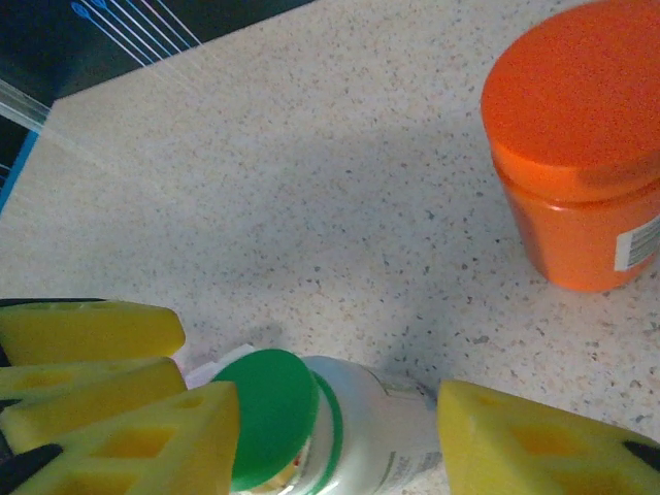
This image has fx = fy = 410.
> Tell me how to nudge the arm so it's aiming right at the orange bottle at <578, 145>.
Depth aside, aligning with the orange bottle at <578, 145> needs a move of 5.7 cm to the right and 5.3 cm up.
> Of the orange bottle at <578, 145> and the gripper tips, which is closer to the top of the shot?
The orange bottle at <578, 145> is closer to the top edge than the gripper tips.
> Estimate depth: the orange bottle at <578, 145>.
In this image, the depth of the orange bottle at <578, 145> is roughly 9.4 cm.
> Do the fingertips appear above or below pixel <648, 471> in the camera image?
The fingertips appear above pixel <648, 471> in the camera image.
